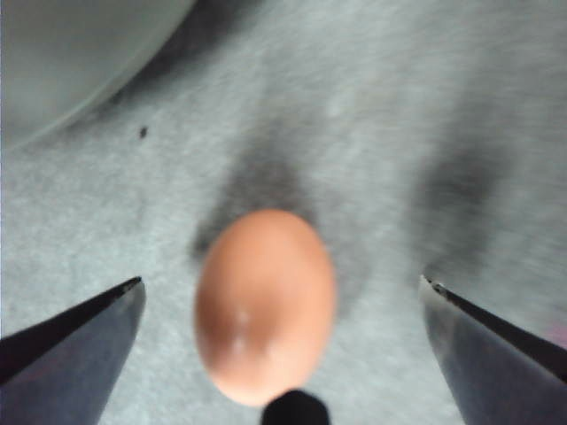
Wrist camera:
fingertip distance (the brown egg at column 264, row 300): 0.9 inches.
